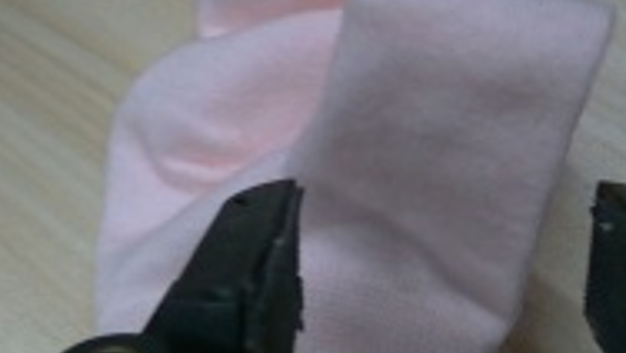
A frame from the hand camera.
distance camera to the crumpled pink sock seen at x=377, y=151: 106 millimeters
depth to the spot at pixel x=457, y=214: 103 millimeters
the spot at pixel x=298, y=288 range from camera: 92 millimeters
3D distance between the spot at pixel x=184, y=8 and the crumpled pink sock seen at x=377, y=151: 75 millimeters
